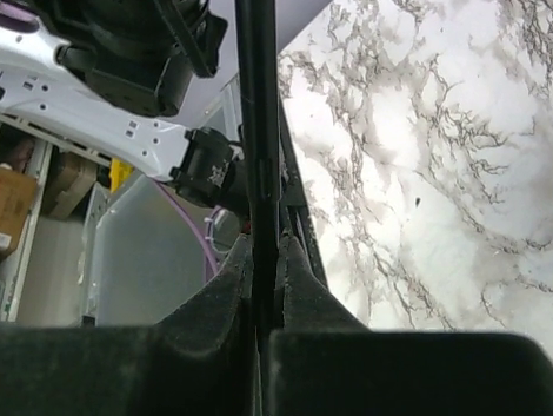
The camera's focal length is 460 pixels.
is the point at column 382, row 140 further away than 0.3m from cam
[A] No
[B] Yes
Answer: [B] Yes
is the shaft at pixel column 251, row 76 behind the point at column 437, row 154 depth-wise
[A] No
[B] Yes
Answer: [A] No
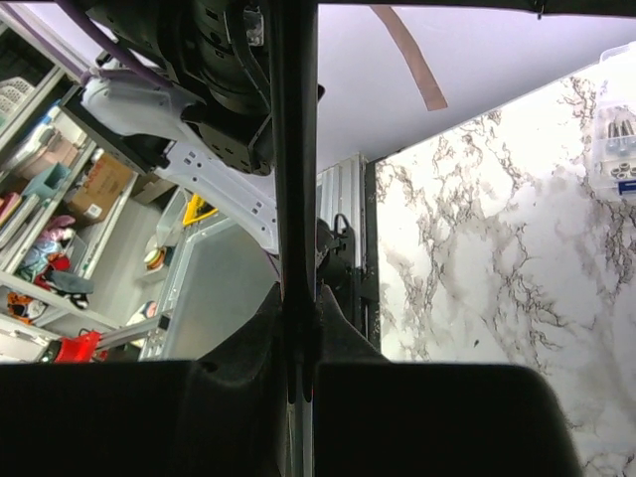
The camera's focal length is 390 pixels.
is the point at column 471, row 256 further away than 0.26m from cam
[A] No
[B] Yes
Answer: [B] Yes
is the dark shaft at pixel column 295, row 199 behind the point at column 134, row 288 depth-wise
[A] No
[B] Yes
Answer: [A] No
